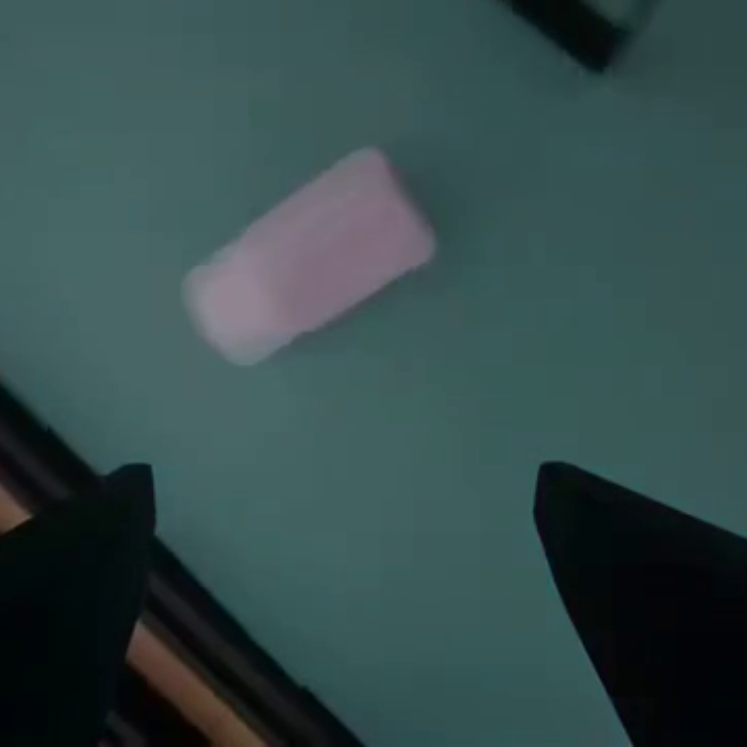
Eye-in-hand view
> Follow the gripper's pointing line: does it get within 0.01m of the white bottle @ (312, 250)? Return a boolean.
False
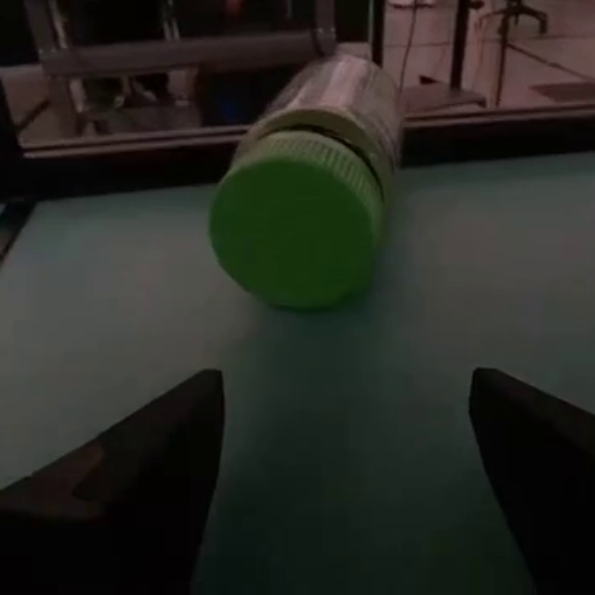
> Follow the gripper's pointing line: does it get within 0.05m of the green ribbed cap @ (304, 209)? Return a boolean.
True
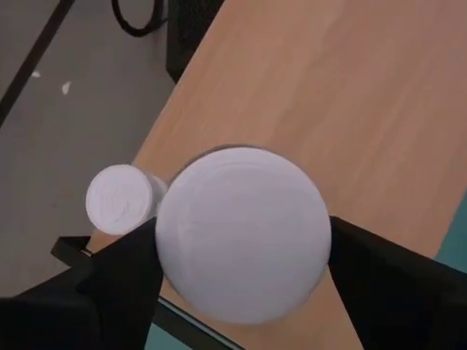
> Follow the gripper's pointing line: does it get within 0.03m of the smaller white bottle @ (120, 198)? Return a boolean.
False
